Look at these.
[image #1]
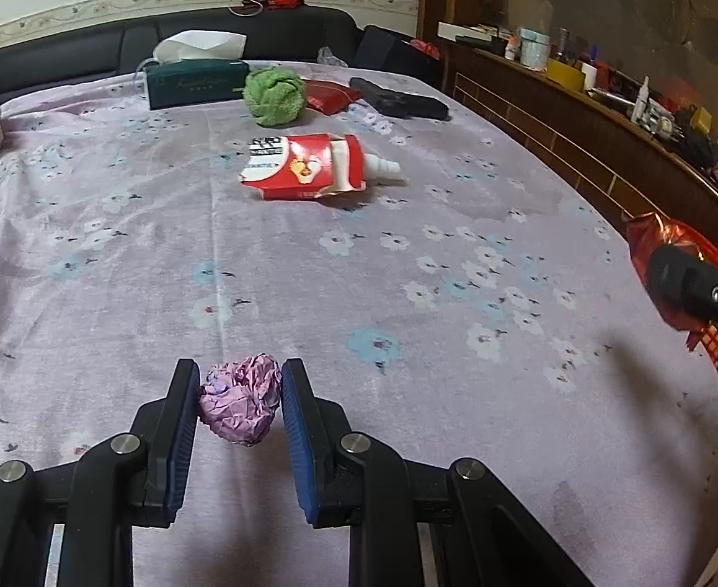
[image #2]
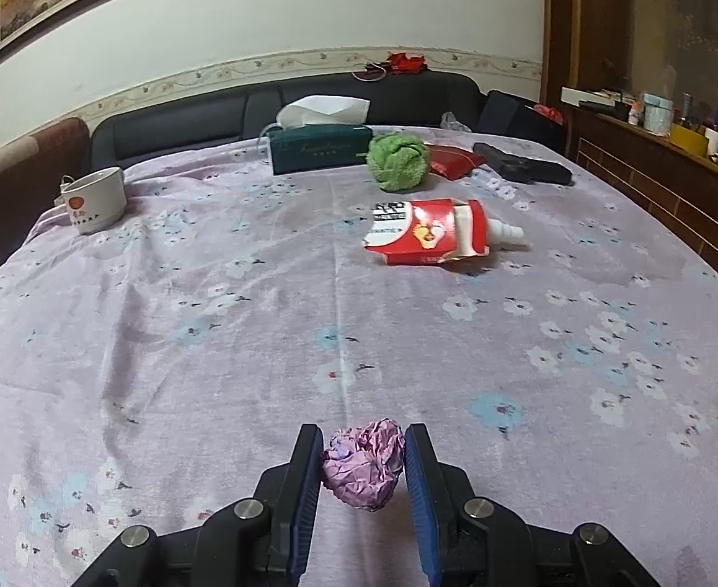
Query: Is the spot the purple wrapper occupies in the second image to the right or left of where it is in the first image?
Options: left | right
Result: right
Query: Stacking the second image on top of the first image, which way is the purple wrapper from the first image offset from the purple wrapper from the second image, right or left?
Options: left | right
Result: left
